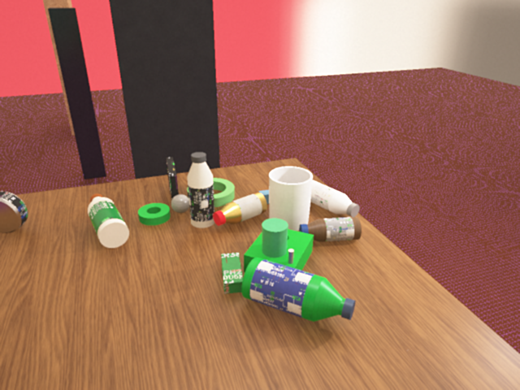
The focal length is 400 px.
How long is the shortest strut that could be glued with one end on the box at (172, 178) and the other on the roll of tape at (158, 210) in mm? 25
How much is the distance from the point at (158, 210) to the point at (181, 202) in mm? 60
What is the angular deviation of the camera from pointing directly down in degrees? 63
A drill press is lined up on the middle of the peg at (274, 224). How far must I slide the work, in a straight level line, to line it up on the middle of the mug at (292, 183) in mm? 174
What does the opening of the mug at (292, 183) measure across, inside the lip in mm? 84
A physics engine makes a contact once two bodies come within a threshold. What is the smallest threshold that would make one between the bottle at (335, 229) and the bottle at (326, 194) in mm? 36
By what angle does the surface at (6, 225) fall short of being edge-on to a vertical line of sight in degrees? 0
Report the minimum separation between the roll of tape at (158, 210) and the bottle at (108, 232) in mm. 40
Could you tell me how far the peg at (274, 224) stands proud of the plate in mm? 55
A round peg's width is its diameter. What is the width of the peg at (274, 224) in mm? 46
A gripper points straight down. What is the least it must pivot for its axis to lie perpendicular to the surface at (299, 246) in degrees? 0
